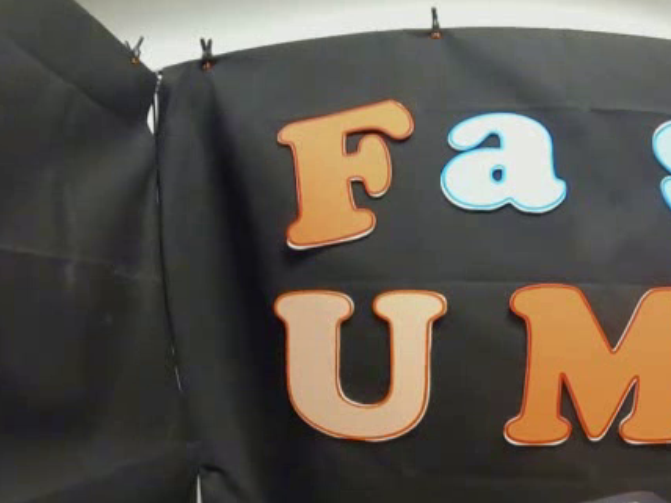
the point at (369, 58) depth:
107 cm
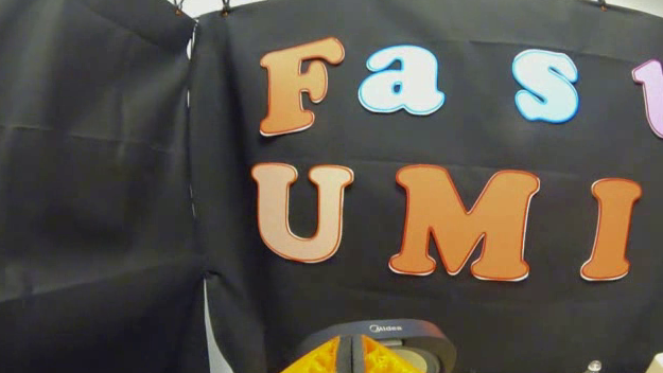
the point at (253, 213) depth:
108 cm
